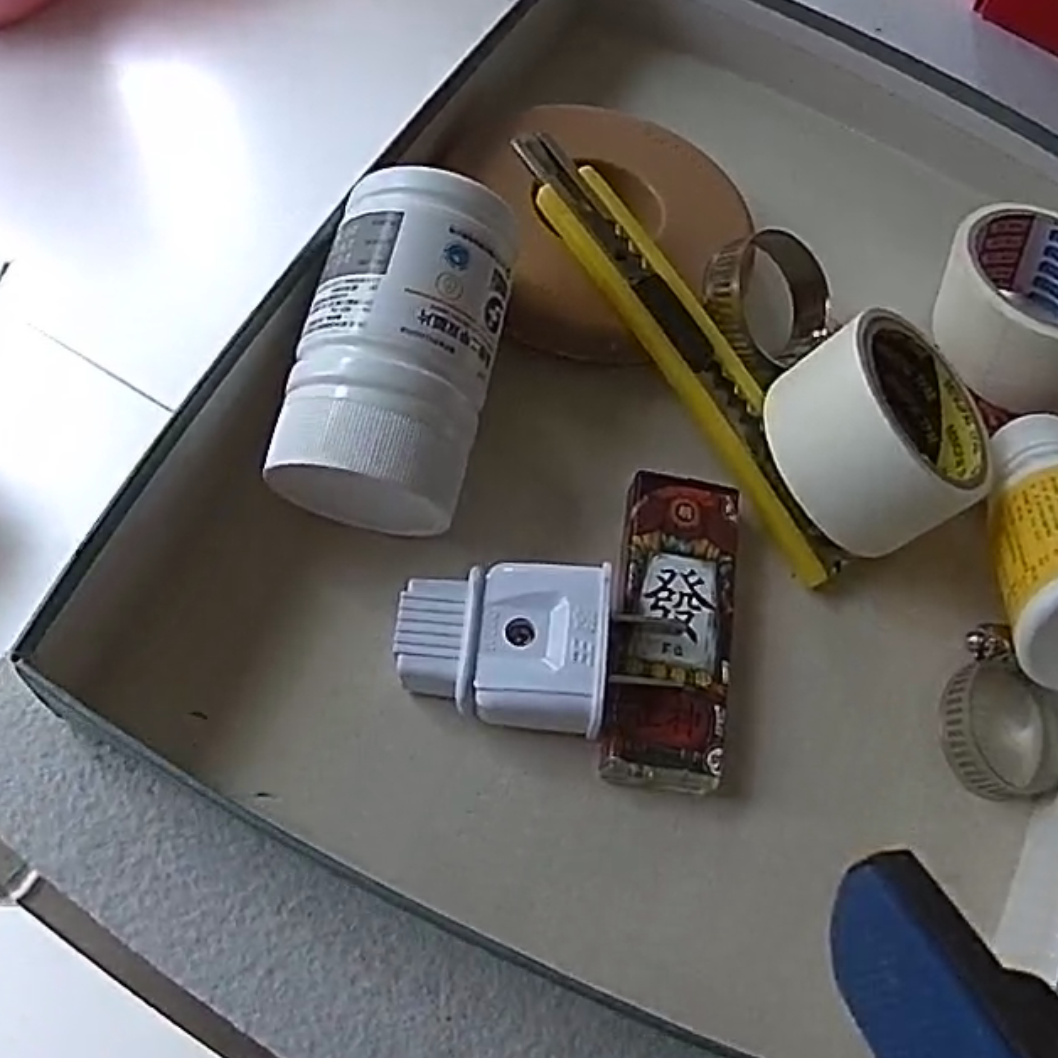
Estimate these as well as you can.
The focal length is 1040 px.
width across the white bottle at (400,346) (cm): 3.8
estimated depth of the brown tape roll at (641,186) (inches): 9.8
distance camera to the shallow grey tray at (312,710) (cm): 20.6
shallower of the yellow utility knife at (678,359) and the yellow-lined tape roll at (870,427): yellow-lined tape roll
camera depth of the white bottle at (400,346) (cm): 19.2
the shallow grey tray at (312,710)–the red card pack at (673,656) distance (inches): 2.9
